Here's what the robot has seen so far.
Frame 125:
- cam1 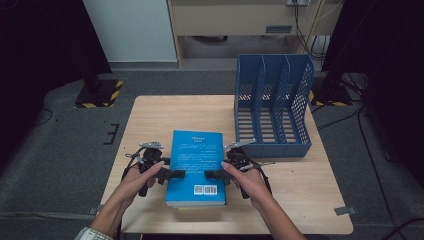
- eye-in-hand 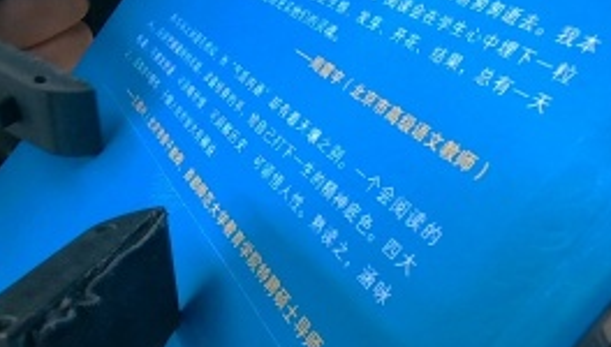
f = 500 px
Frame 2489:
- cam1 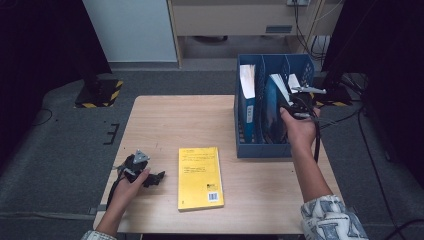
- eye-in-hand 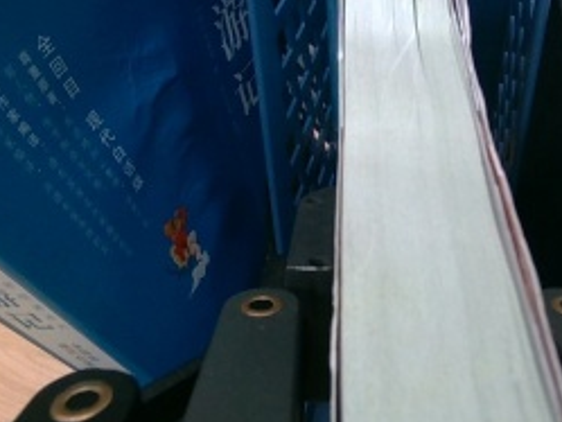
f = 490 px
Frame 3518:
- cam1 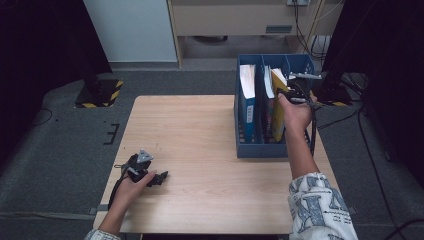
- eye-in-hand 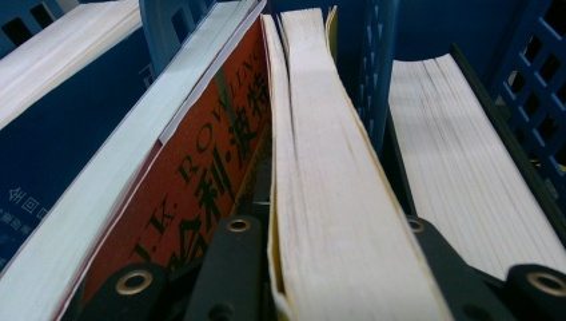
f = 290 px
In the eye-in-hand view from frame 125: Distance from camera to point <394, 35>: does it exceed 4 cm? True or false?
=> True
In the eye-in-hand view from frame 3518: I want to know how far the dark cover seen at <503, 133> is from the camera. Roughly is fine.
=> Roughly 11 cm
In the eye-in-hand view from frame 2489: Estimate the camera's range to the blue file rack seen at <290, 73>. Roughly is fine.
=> Roughly 18 cm
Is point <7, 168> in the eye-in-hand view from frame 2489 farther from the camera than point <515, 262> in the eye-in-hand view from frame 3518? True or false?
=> True
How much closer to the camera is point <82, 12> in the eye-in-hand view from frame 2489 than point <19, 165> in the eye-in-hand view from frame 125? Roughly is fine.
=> 4 cm
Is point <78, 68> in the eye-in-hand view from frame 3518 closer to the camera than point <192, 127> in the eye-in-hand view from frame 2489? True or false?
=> True
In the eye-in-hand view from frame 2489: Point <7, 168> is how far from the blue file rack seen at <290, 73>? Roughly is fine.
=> Roughly 10 cm
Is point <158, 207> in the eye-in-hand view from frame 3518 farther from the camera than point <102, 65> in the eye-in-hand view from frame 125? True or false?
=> False
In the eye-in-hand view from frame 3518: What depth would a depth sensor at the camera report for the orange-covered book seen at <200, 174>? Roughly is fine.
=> Roughly 10 cm
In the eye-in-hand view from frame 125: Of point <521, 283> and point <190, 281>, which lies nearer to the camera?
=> Point <521, 283>
